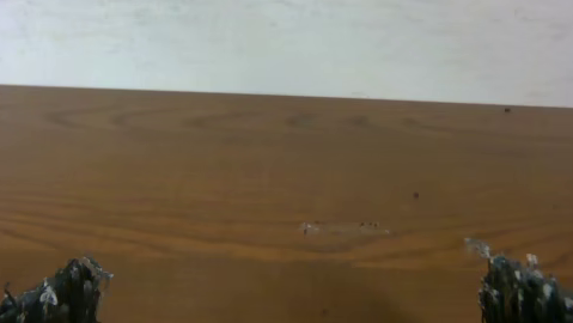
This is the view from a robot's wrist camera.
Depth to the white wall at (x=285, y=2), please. 54.5 centimeters
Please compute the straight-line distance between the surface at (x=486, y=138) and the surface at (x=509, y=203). 14.5 centimeters
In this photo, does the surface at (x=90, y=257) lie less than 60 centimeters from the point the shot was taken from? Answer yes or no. yes
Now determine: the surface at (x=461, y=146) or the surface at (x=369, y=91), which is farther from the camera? the surface at (x=369, y=91)
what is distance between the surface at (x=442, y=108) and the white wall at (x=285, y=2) 28.5 centimeters
